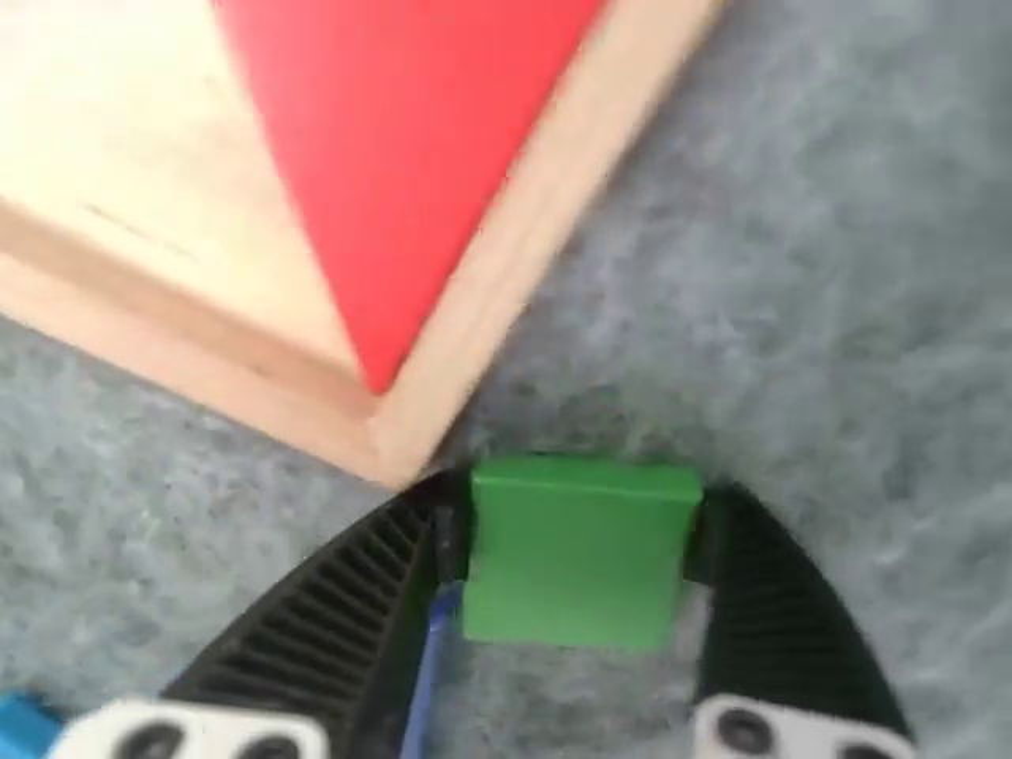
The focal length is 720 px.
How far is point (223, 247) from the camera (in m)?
0.100
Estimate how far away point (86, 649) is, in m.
0.140
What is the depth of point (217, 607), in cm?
13.3
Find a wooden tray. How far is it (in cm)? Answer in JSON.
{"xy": [155, 252], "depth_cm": 10.1}
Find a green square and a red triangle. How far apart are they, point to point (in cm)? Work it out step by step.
Green square: pixel (581, 538), depth ~ 11.5 cm
Red triangle: pixel (399, 106), depth ~ 8.2 cm
Offset across the image ~ 6.2 cm
Depth offset = 11.5 - 8.2 = 3.3 cm
Straight-line distance = sqrt(offset across the image**2 + depth offset**2) = sqrt(6.2**2 + 3.3**2) = 7.0 cm
